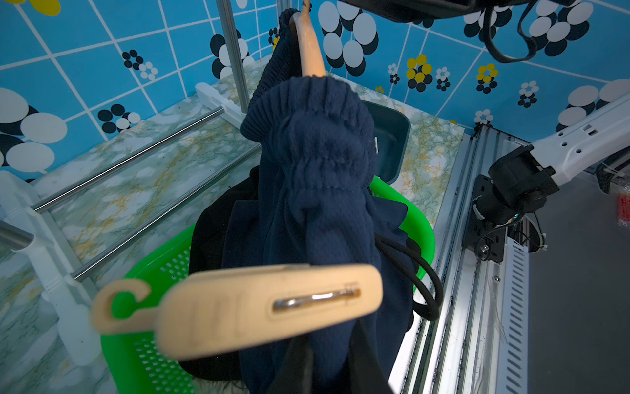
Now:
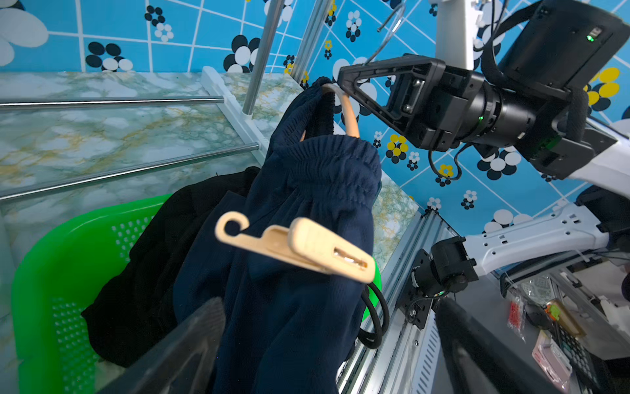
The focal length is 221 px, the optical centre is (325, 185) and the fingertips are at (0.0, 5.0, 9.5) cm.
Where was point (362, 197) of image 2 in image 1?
[331, 176]
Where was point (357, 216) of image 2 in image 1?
[326, 213]
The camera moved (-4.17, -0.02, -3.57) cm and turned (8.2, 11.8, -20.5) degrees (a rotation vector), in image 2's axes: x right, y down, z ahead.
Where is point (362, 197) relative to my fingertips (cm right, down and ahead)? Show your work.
Match in image 1: (331, 176)
Lens distortion: small
Corrected for the turn = (331, 176) rotated by (-8.2, -11.8, 20.5) degrees = (283, 202)
Shift in x = 283 - 362 = -79 px
Pixels from centre = 283 - 325 = -42 px
Depth = (focal length · move right - pixels from centre · move ahead) / shift = (221 · (-4.17) - (-42) · (-3.57)) / (-79) = (-921.57 - 149.94) / (-79) = -1071.51 / (-79) = 13.6 cm
Right of the camera = (x - centre x) · depth / focal length = (362 - 325) · 13.6 / 221 = 2.3 cm
Down from the camera = (y - centre y) · depth / focal length = (197 - 185) · 13.6 / 221 = 0.7 cm
Offset = (right, down, depth) - fingertips = (2.3, 0.7, 13.6) - (0.0, 5.0, 9.5) = (2.3, -4.3, 4.1) cm
Between the fingers? no
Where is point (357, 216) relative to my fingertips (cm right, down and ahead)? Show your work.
Match in image 1: (326, 213)
Lens distortion: small
Corrected for the turn = (326, 213) rotated by (-8.2, -11.8, 20.5) degrees = (264, 237)
Shift in x = 264 - 357 = -93 px
Pixels from centre = 264 - 325 = -61 px
Depth = (focal length · move right - pixels from centre · move ahead) / shift = (221 · (-4.17) - (-61) · (-3.57)) / (-93) = (-921.57 - 217.77) / (-93) = -1139.34 / (-93) = 12.3 cm
Right of the camera = (x - centre x) · depth / focal length = (357 - 325) · 12.3 / 221 = 1.8 cm
Down from the camera = (y - centre y) · depth / focal length = (216 - 185) · 12.3 / 221 = 1.7 cm
Offset = (right, down, depth) - fingertips = (1.8, 1.7, 12.3) - (0.0, 5.0, 9.5) = (1.8, -3.3, 2.8) cm
Between the fingers? no
